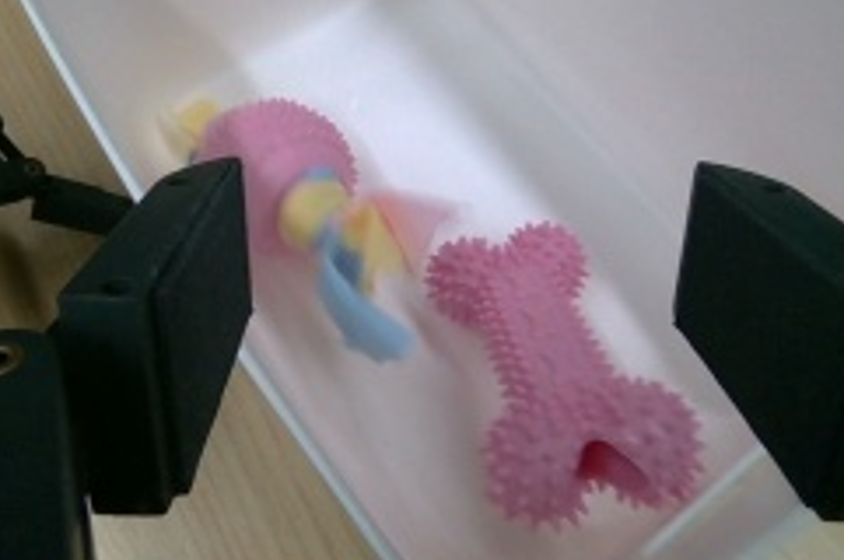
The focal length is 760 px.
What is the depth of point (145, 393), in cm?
7.1
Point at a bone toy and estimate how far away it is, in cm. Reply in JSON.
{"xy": [597, 428], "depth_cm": 21.0}
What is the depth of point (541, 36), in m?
0.324
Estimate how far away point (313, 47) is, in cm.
34.9
